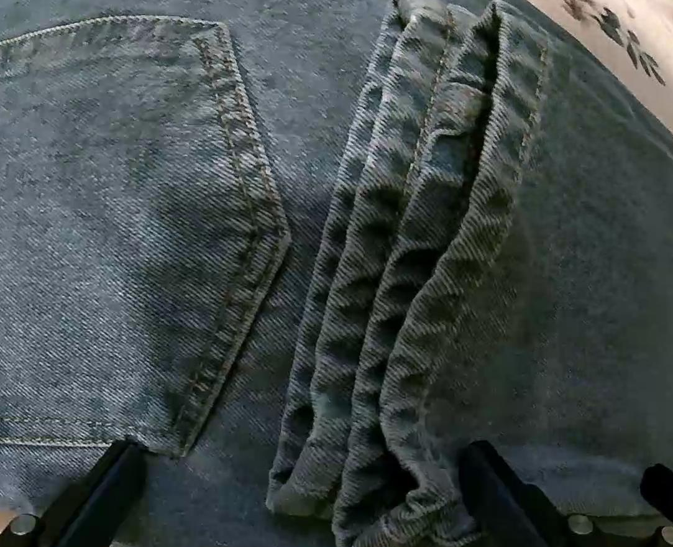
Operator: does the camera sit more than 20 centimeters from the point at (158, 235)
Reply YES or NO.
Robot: NO.
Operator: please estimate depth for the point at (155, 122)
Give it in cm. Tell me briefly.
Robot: About 10.6 centimeters.
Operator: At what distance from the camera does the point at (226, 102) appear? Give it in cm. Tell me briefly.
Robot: 11.1 centimeters or so.
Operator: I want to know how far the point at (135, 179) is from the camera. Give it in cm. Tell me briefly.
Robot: 10.2 centimeters.
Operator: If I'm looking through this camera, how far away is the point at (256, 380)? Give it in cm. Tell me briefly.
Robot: It's 9.9 centimeters away.
